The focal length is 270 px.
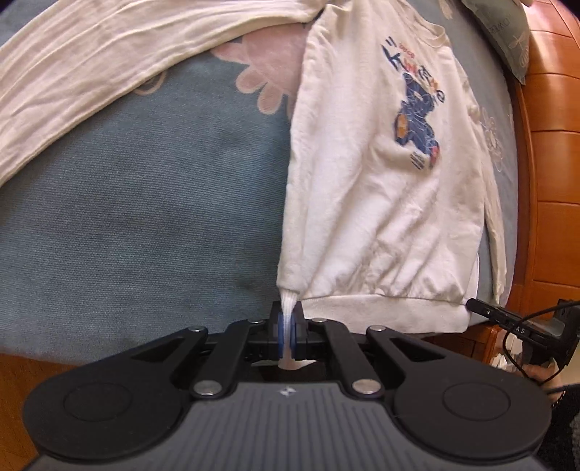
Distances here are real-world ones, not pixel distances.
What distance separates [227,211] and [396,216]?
5.11 inches

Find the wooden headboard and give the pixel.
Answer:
(555, 145)

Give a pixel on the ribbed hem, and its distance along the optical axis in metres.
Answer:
[381,312], 0.196 metres

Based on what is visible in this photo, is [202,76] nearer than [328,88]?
Yes

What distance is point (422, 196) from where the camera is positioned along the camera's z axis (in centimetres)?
21.4

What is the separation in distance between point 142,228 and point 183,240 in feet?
0.078

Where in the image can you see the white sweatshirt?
[363,199]

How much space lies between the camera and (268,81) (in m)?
0.143

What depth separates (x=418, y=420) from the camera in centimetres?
4.4

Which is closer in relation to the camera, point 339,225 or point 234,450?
point 234,450

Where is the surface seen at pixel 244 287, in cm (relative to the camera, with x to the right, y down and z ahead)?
(-2.5, 2.5, 15.8)

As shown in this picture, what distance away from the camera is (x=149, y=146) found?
12.0cm

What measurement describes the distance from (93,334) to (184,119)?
13.1 cm

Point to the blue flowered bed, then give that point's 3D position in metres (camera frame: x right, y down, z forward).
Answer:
(127, 217), at (-0.082, -0.014, 0.122)

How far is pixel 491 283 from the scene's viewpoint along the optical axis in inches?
13.78

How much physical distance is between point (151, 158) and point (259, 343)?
0.104 m

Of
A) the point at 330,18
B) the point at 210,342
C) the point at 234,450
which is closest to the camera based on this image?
the point at 234,450

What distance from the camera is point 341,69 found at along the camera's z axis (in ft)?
0.516

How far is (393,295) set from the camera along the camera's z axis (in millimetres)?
199

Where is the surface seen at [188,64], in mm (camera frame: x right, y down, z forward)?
(-55, -101, 120)

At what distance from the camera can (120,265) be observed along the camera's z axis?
0.124m
